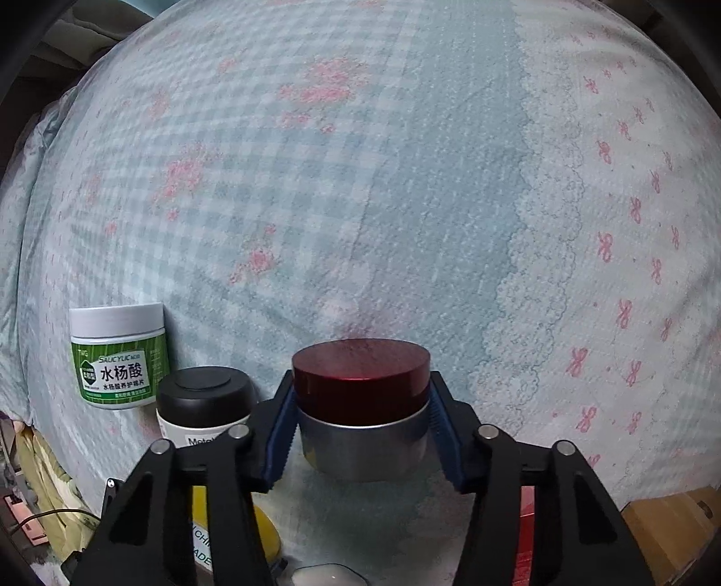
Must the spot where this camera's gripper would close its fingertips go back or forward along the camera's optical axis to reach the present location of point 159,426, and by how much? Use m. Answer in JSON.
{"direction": "forward", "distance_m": 0.026}

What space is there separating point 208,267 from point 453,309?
129 mm

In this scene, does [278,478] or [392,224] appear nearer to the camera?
[278,478]

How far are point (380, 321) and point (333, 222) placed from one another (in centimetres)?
5.0

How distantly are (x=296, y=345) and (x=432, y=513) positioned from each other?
4.96 inches

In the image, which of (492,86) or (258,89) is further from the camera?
(258,89)

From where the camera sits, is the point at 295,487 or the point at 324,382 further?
the point at 295,487

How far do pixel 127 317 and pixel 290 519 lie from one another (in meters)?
0.160

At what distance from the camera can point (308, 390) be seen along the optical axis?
90 mm

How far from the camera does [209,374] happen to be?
121mm

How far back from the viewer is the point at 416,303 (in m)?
0.119

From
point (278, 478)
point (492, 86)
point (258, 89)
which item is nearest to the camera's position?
point (278, 478)

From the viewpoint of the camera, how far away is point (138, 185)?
0.148 metres

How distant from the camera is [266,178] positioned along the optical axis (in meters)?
0.128

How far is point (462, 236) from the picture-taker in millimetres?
114

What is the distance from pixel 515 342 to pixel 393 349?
0.058 meters

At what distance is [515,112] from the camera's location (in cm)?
10.2

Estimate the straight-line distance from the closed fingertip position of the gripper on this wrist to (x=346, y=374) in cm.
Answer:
4.6

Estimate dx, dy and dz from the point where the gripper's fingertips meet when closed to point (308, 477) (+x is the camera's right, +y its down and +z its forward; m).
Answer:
(-0.031, 0.062, 0.007)

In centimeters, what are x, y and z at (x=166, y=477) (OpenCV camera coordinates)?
(-5.3, 4.7, 5.1)

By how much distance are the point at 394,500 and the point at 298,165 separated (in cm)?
18.9

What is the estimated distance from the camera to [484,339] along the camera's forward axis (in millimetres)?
115

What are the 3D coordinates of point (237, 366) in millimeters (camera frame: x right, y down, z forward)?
(-67, 32, 138)

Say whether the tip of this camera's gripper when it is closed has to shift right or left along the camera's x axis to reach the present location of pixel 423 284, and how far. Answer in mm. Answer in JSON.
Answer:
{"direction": "right", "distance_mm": 26}

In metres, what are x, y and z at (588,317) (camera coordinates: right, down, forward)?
(0.113, 0.005, 0.103)

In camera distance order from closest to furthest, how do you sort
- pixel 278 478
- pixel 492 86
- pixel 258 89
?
1. pixel 278 478
2. pixel 492 86
3. pixel 258 89

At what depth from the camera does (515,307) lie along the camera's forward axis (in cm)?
11.1
